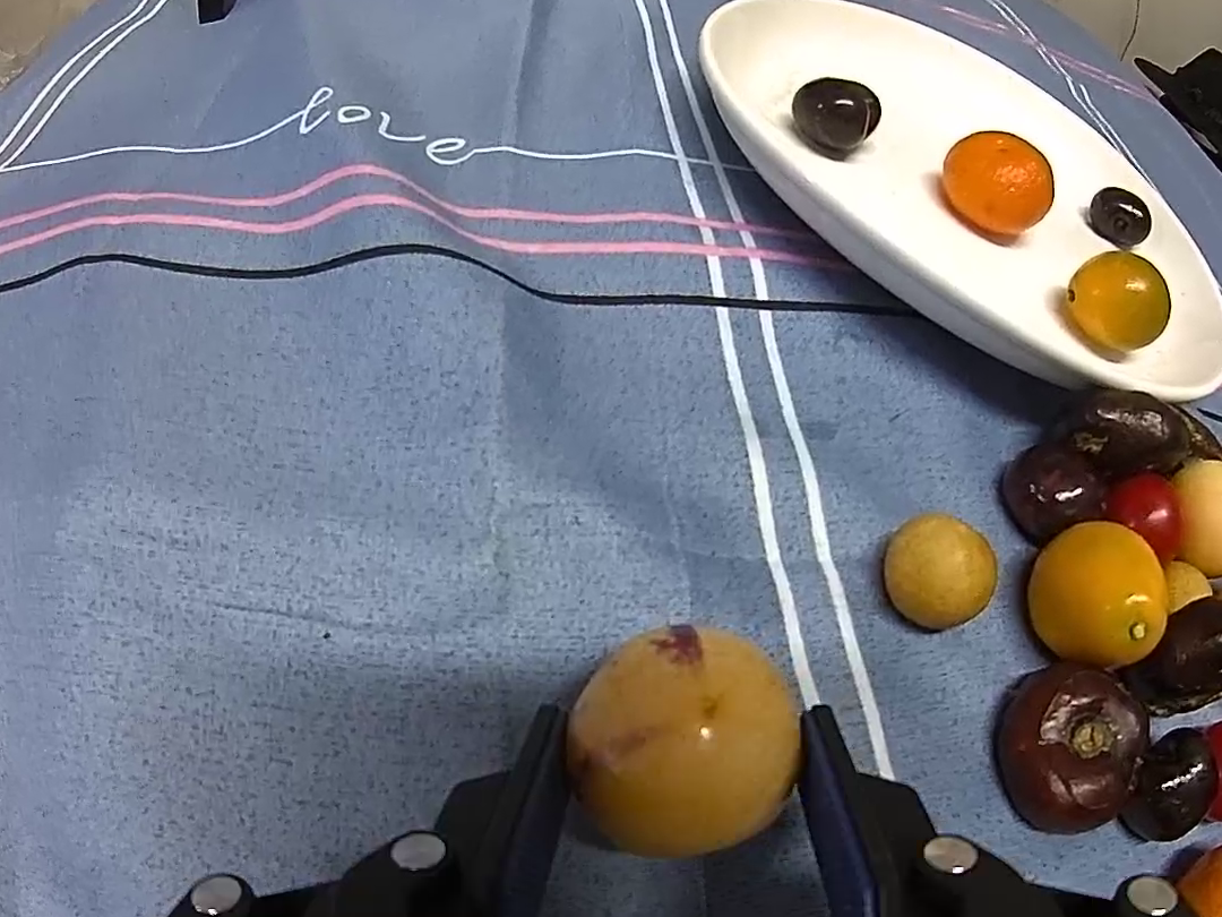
Looking at the tan round fruit near (685, 742) and the lone yellow fruit near (939, 572), the one that is larger in real life is the tan round fruit.
Toward the lone yellow fruit near (939, 572), the tan round fruit near (685, 742) needs a camera-frame move of 0.058 meters right, 0.023 meters up and 0.047 meters forward.
